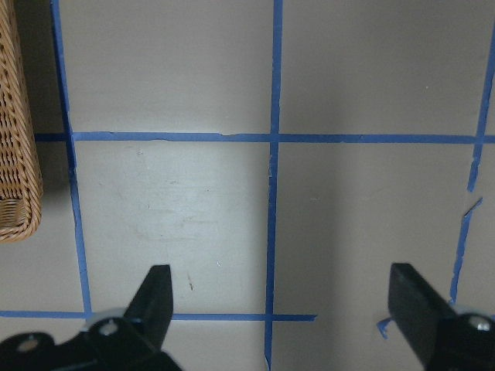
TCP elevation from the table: 27.4 centimetres.
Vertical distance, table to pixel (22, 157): 5.7 centimetres.
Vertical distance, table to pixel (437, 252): 0.0 centimetres.
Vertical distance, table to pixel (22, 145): 6.1 centimetres.
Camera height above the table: 41.8 centimetres.
